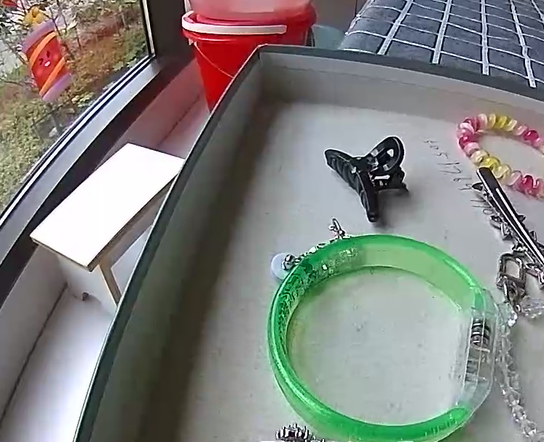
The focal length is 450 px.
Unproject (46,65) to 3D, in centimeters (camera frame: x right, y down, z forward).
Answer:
(-47.8, -35.6, 83.5)

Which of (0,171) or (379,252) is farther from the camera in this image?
(0,171)

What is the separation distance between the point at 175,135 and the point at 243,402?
3.955ft

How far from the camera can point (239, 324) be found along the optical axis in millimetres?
154

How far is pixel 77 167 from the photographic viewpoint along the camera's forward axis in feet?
2.961

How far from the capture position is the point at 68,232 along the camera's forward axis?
0.742 meters

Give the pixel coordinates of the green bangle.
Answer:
(370,339)

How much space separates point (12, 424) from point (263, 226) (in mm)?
788

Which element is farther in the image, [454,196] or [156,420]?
[454,196]

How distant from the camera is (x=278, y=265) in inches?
6.49

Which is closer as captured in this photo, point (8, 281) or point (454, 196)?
point (454, 196)

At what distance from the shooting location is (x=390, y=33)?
35.0 centimetres

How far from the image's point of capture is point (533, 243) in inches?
6.65

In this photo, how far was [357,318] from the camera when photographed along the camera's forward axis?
15.1 cm

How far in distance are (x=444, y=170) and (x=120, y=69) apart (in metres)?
1.104

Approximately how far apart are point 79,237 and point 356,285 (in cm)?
67.7

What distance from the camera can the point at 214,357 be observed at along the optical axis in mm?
145

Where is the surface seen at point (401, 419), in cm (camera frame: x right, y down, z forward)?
(3.9, 6.0, 12.3)
